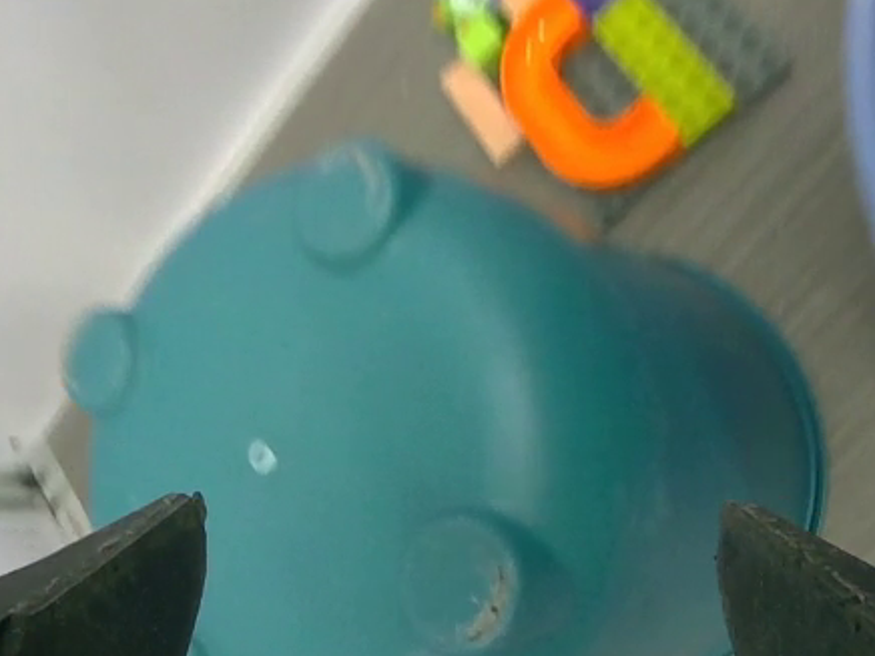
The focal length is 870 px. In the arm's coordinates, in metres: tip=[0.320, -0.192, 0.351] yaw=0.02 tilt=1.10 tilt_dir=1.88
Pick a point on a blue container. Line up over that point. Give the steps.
Blue container: at (464, 404)
Where the gripper would land: (657, 523)
Error right in the picture: about -0.036 m
Error up in the picture: about 0.031 m
Picture right, in the arm's axes = (cos(yaw), sin(yaw)) = (cos(0.02), sin(0.02)) = (1.000, 0.020)
Picture up, in the arm's axes = (-sin(yaw), cos(yaw)) = (-0.020, 1.000)
Move = error right * picture right + error up * picture up = -0.036 * (1.000, 0.020) + 0.031 * (-0.020, 1.000) = (-0.037, 0.030) m
Goal = tip + move = (0.320, -0.192) + (-0.037, 0.030) = (0.283, -0.162) m
Length of the move = sqrt((-0.037)^2 + 0.030^2) = 0.048 m
Lined up already (within 0.02 m)? 0.048 >= 0.02, so no
